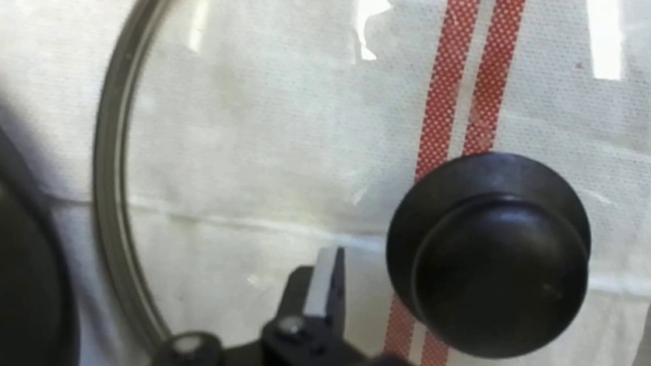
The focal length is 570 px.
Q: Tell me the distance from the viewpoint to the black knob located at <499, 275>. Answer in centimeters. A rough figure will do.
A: approximately 15 centimeters
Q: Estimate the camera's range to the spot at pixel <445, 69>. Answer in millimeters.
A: approximately 182 millimeters
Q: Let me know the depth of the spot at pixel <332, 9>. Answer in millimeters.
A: approximately 181 millimeters
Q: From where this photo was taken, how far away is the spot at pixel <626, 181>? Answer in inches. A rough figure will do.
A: approximately 7 inches
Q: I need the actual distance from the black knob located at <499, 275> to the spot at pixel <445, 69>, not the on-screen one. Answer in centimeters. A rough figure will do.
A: approximately 7 centimeters
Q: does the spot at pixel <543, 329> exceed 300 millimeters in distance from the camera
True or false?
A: false
